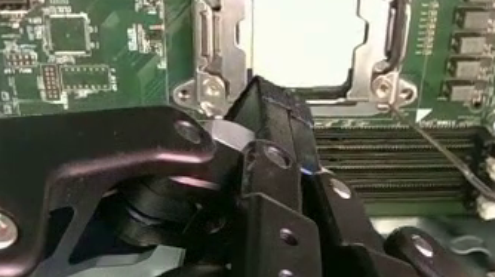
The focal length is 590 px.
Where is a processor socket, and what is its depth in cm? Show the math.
Pixel: (300, 9)
Endpoints: (193, 22), (408, 22)
Size in pixels = 408 − 193 = 215 px
Actual size ≈ 8.5 cm
Distance from the camera = focal length × actual size ÷ size in pixels = 590 × 8.5 ÷ 215 = 23.3 cm
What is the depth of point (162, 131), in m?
0.112
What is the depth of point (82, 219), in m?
0.100
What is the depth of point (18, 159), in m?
0.085
